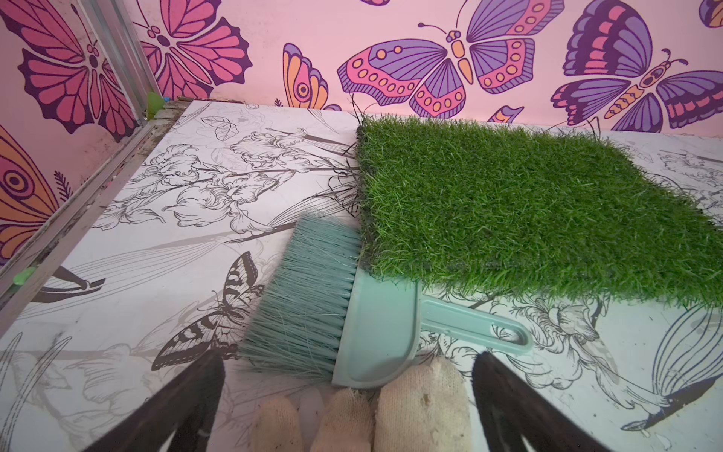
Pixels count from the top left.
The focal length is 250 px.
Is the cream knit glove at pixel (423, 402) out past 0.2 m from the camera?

No

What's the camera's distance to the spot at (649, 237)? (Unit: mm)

216 mm

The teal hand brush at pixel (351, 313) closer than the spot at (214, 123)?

Yes

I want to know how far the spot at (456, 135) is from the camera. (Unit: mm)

285 mm

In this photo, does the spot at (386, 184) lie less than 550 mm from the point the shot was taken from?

Yes

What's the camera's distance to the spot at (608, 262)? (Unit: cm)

20 cm

